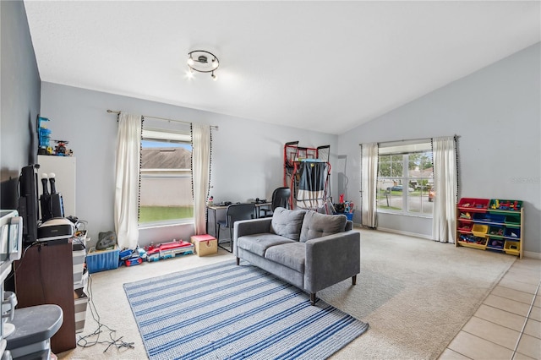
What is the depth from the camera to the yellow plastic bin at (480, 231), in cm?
431.1
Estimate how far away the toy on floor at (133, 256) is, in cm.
349.4
